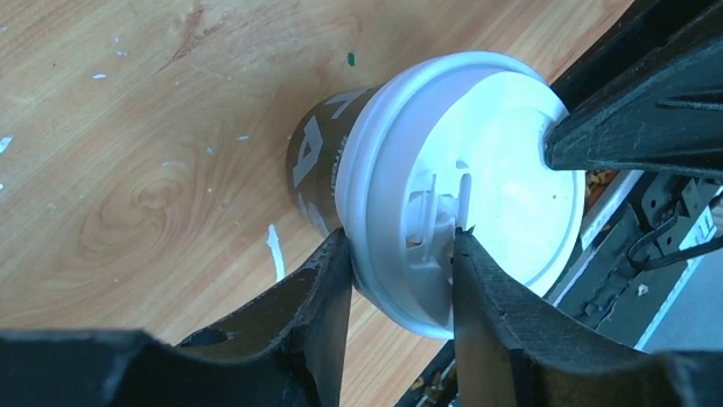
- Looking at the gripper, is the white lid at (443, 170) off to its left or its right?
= right
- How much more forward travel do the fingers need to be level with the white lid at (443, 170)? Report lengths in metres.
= 0.007
